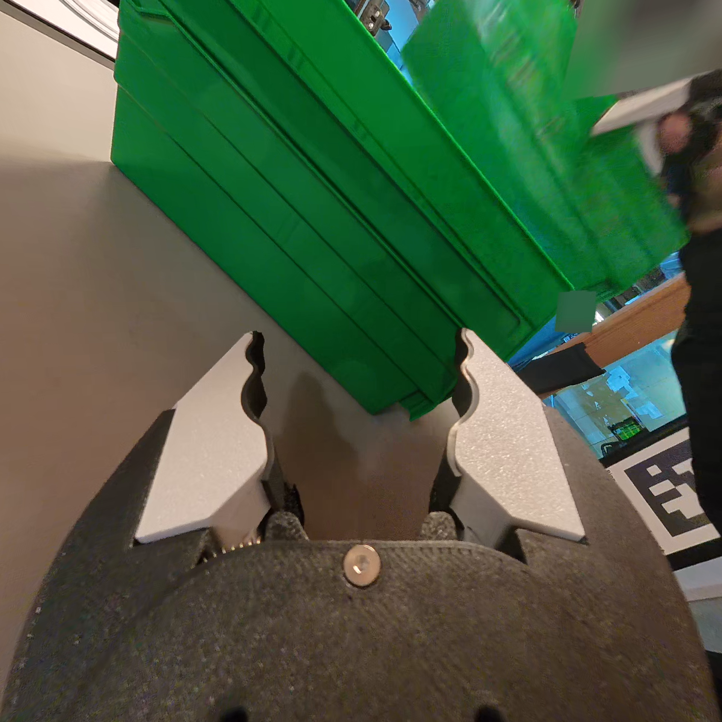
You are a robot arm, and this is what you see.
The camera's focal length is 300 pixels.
The spot at (370, 236) or the spot at (24, 521): which one is nearer the camera? -> the spot at (24, 521)
Is the spot at (325, 239) at a shallower depth than the spot at (704, 425)? -> Yes.
Distance of the spot at (12, 597) from the lens (centimeters)? -> About 8.4 cm from the camera.
